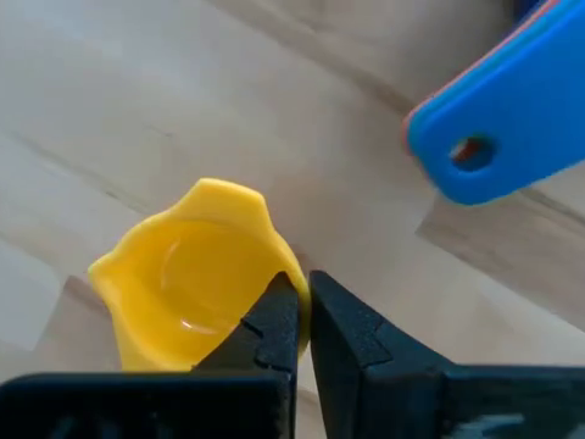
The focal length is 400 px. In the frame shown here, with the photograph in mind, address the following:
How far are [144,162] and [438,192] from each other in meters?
0.122

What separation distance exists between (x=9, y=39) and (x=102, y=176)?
6.0cm

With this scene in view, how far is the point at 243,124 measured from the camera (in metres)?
0.156

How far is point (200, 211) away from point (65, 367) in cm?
13.0

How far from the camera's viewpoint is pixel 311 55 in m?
0.152

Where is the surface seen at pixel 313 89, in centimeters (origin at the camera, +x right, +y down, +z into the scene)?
(0.8, -5.1, 15.5)

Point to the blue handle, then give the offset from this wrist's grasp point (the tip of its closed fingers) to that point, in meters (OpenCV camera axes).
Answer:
(533, 110), offset (0.055, -0.045, -0.012)

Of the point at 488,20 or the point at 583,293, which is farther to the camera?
the point at 583,293

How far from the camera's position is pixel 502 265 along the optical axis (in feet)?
0.593

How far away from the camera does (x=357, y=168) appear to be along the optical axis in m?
0.164

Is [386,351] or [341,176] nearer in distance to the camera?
[386,351]

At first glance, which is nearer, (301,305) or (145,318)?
(301,305)

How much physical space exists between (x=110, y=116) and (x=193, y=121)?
0.107ft

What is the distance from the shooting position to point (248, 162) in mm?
160

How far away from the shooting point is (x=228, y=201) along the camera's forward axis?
102 millimetres

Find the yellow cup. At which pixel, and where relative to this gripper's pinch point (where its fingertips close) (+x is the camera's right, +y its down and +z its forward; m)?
[188,283], offset (-0.036, 0.001, 0.012)

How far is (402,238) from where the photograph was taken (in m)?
0.174

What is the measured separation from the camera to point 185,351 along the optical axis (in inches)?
4.61

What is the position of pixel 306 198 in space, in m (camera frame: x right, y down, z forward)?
(0.006, -0.009, 0.165)
